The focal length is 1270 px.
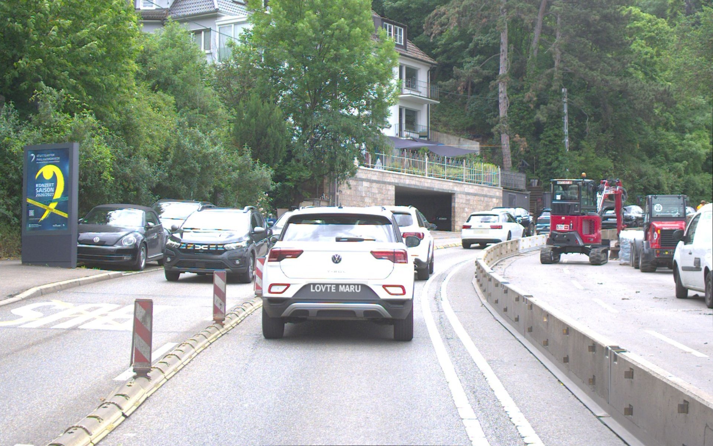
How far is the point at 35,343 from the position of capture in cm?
1372

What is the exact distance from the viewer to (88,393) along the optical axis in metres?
10.3

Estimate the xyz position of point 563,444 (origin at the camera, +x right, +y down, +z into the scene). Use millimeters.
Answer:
(1404, 1501, 8527)

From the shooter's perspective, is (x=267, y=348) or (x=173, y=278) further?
(x=173, y=278)

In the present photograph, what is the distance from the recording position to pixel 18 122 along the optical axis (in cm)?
3004

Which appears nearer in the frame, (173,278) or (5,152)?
(173,278)

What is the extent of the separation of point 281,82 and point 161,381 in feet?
160

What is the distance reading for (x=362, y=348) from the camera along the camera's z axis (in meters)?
14.2

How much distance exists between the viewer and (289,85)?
58544mm

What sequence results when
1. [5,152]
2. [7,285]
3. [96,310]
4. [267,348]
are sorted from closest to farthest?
[267,348] → [96,310] → [7,285] → [5,152]

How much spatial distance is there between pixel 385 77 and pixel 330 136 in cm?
448

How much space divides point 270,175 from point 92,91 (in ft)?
51.1

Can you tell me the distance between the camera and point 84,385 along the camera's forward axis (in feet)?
35.5

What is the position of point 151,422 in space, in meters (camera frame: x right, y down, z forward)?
(-1.46, 1.46, 9.18)

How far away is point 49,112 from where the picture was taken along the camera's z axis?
34019 millimetres

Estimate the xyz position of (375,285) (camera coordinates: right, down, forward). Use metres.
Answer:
(0.23, 0.72, 13.80)

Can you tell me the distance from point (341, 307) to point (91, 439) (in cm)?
608

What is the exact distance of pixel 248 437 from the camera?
8.61m

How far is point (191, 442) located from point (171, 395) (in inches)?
76.2

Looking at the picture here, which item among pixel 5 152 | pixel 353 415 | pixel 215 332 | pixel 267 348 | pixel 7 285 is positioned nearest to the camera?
pixel 353 415

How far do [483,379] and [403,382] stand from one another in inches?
29.9

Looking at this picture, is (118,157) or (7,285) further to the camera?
(118,157)

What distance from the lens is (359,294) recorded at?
13.9 meters
